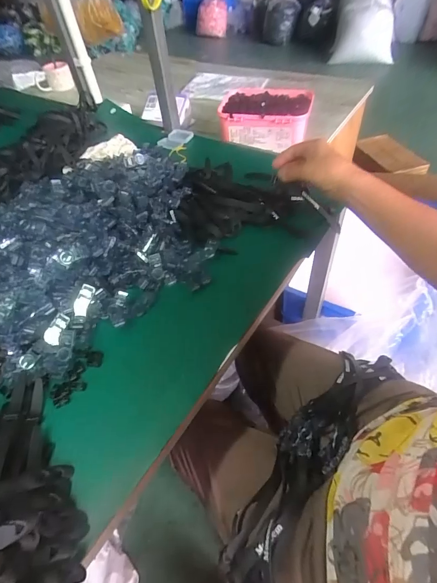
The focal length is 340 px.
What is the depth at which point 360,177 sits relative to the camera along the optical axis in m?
0.43

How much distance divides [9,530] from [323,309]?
0.91 meters

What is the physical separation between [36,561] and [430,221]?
20.97 inches

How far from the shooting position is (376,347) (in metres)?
0.79

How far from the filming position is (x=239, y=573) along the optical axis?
15.53 inches

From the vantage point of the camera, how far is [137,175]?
1.911 feet

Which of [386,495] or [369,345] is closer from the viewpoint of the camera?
[386,495]

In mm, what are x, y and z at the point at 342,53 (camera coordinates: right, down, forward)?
(844, -1612, 2282)

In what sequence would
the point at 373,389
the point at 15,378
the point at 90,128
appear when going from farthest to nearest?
1. the point at 90,128
2. the point at 373,389
3. the point at 15,378

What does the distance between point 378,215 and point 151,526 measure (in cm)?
95.4

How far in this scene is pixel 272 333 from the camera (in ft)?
1.97

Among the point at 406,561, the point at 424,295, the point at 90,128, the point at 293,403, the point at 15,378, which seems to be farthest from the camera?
the point at 90,128

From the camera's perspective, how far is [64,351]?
0.43 m

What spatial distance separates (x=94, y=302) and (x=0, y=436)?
18.9cm

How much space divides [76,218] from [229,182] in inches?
10.66

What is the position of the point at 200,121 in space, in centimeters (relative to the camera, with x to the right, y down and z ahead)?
(-5.3, -49.4, 97.7)

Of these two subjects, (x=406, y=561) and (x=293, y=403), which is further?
(x=293, y=403)

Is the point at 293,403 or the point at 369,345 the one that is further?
the point at 369,345

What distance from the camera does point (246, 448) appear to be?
0.49 m

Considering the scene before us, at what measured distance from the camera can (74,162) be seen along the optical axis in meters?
0.75

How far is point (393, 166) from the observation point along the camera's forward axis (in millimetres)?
1632

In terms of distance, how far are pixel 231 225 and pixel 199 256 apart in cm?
9.6

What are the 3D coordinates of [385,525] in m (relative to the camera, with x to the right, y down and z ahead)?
(0.151, 0.212, 0.305)
